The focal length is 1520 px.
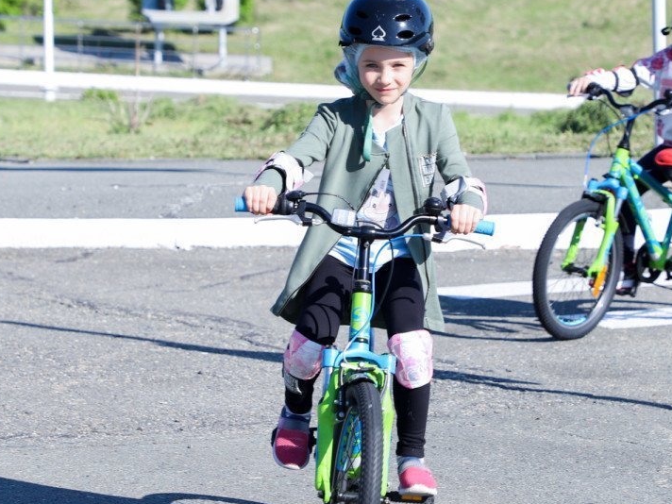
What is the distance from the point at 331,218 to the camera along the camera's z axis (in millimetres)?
4106

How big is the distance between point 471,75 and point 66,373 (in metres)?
26.4

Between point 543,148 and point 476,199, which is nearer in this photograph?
point 476,199

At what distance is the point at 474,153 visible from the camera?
14640mm

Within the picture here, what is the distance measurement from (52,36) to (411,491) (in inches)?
976

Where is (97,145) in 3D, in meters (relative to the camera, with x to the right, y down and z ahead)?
(-2.38, -1.06, 15.25)

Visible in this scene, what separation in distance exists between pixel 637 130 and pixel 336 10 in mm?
25112

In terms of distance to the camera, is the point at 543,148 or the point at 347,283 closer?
the point at 347,283

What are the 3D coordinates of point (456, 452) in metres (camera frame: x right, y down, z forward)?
(0.45, 0.75, 5.69)

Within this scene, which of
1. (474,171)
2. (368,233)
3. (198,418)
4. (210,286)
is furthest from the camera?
(474,171)

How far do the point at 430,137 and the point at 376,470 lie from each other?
3.68 feet

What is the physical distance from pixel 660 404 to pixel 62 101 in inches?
706

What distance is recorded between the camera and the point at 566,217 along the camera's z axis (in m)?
7.44

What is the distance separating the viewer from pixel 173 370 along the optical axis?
6888mm

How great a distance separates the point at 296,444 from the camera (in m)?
4.59

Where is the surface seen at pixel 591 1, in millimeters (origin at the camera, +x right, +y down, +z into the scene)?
(6743, -6623, 39787)

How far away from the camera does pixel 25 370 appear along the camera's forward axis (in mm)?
6827

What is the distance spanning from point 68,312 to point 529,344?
7.96ft

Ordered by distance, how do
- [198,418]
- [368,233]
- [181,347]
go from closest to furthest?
[368,233] → [198,418] → [181,347]

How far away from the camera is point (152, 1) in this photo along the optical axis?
33887mm

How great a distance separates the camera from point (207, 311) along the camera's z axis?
26.8 ft

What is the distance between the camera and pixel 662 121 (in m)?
7.98

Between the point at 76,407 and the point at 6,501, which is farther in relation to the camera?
the point at 76,407
